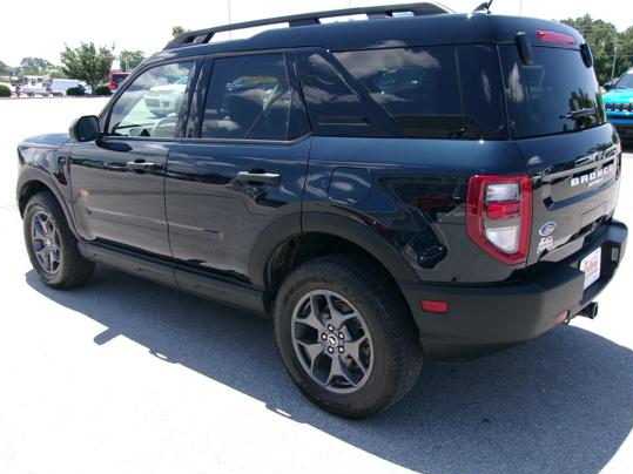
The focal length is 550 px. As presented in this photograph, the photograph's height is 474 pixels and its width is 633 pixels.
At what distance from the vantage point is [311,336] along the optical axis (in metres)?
2.94

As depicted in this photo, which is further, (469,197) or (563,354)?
(563,354)

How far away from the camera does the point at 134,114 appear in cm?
386

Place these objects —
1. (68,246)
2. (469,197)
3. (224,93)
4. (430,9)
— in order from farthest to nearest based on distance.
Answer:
(68,246) > (224,93) > (430,9) > (469,197)

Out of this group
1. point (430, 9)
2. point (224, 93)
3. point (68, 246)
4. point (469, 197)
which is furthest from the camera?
point (68, 246)

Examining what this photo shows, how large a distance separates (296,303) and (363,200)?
2.35 ft

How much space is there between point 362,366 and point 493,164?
3.85 feet

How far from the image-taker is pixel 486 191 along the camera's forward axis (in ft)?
7.17

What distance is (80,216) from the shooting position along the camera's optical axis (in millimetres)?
4148

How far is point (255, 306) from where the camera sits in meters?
3.11

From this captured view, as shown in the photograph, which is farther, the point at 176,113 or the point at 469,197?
the point at 176,113

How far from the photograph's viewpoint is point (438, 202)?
2.27m

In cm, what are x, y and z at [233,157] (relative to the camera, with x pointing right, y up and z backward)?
(-46, 44, -300)

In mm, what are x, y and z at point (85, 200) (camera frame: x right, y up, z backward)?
(-1706, 274, -4062)

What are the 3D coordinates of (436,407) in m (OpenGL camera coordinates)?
(0.64, -0.91, -2.91)

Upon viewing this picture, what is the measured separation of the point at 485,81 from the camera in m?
2.26

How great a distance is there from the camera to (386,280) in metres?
2.58

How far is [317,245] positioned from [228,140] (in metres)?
0.80

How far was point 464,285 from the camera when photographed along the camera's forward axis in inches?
91.5

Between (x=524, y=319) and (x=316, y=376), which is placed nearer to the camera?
(x=524, y=319)

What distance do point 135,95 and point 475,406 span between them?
2.97 metres

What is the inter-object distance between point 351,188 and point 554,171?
895 mm

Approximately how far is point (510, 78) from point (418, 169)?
55 centimetres
